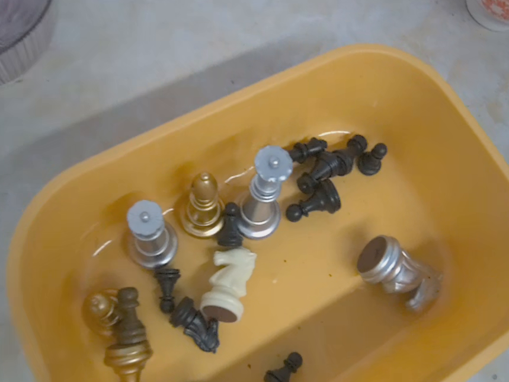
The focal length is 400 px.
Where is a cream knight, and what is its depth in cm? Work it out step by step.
Position in the image: (229, 282)
Edges: (218, 320), (236, 249)
Size in the image = √((236 − 218)² + (320 − 249)²) = 73 px
Real size ≈ 4.0 cm
Distance from the camera = focal length × real size / size in the image = 400 × 4.0 / 73 = 21.9 cm
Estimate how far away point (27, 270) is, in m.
0.173
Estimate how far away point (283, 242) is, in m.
0.247
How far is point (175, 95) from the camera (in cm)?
27.3
